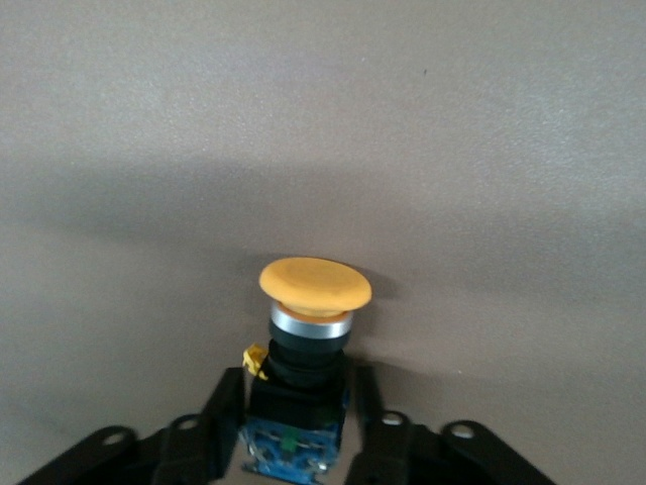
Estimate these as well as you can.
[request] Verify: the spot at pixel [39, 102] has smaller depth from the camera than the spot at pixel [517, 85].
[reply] No
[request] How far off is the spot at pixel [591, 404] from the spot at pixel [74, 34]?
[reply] ~237mm
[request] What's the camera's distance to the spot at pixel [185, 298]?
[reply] ~161mm
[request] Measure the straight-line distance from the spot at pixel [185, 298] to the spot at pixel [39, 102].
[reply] ~97mm
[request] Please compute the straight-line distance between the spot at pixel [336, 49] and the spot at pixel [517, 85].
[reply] ~61mm
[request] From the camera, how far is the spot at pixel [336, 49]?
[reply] ~134mm
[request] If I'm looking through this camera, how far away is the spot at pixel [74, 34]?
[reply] ~146mm
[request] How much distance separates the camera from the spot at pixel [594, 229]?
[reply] ~131mm
